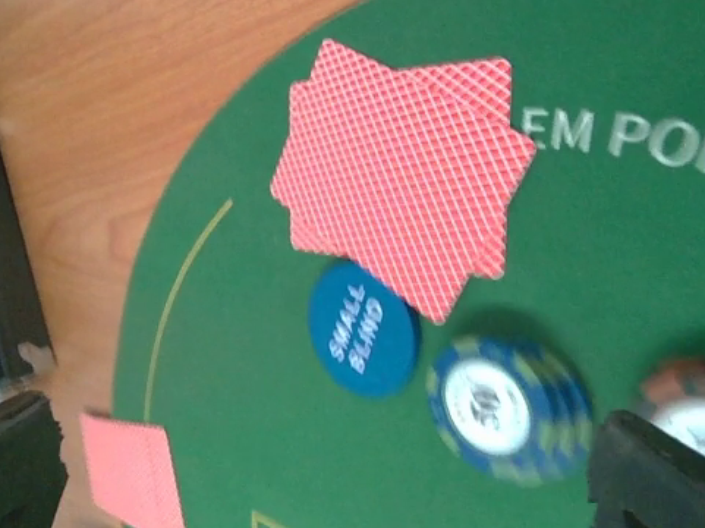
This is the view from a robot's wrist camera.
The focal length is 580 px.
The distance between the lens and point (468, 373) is 17.3 cm.
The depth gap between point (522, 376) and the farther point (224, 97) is 8.0 cm.
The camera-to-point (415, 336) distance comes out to 19.2 cm.
